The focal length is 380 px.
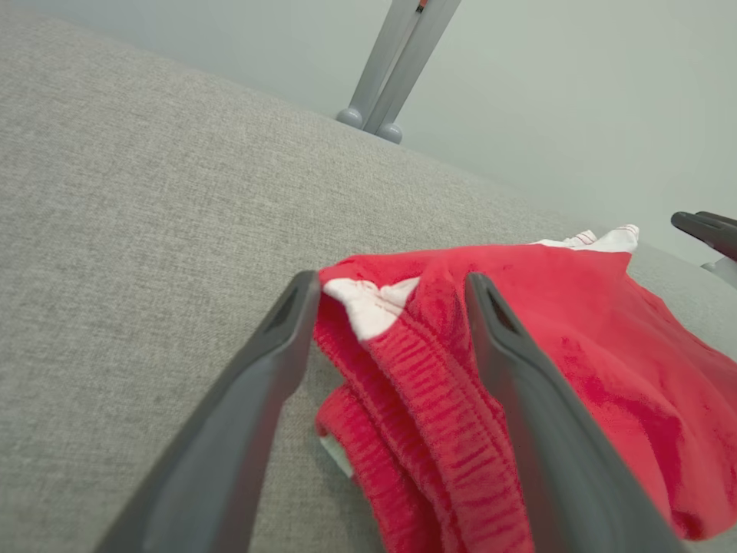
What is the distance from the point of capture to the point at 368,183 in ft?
0.771

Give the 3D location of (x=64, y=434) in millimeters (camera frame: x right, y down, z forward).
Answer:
(-84, 44, 104)

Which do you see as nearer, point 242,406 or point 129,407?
point 242,406

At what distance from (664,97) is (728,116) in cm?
14.6

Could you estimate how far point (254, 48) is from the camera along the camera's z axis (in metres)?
0.495

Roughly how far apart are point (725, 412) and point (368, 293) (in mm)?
188

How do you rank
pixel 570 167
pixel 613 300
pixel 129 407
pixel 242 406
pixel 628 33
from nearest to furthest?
pixel 242 406 < pixel 129 407 < pixel 613 300 < pixel 628 33 < pixel 570 167

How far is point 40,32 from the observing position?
0.203 m

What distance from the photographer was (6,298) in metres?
0.117

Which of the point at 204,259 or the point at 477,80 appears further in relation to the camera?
the point at 477,80

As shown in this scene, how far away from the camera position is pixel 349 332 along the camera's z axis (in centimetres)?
11.8

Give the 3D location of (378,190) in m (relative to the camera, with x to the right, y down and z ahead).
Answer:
(0.007, -0.054, 0.235)

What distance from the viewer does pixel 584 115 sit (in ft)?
1.929

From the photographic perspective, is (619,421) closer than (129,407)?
No

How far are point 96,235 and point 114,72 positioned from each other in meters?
0.124

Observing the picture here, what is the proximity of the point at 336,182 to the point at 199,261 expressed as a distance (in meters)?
0.099

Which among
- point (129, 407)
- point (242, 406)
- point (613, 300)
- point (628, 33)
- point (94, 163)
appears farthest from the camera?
point (628, 33)

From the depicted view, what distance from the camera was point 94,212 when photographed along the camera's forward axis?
5.73 inches

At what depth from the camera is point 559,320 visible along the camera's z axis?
6.42 inches

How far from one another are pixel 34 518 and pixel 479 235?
241 mm

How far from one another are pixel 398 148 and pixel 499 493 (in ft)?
0.831

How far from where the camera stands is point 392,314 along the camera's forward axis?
10.8cm

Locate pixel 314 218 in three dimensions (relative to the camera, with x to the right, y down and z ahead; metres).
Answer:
(-0.027, -0.030, 0.192)
